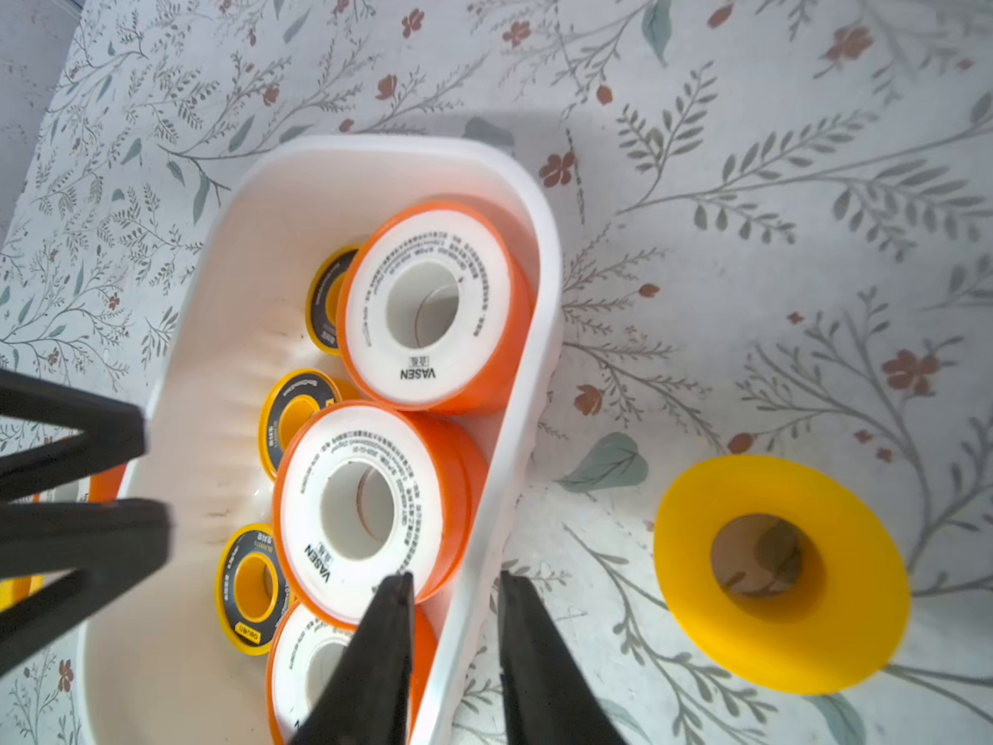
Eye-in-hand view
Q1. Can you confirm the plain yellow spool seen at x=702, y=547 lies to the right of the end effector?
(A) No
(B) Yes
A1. (B)

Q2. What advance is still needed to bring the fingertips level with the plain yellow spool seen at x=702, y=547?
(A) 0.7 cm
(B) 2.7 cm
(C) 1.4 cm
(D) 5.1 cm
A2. (B)

